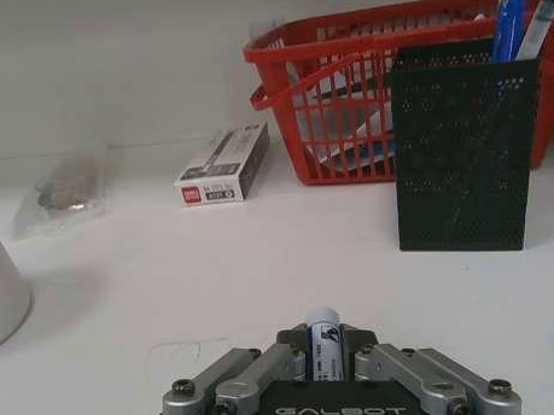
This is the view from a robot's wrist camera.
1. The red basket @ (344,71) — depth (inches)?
Around 12.9 in.
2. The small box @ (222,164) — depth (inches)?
Around 16.6 in.
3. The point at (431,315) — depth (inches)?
Around 9.4 in.
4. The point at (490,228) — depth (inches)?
Around 10.7 in.
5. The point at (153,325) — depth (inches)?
Around 10.8 in.
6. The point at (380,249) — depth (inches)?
Around 11.8 in.
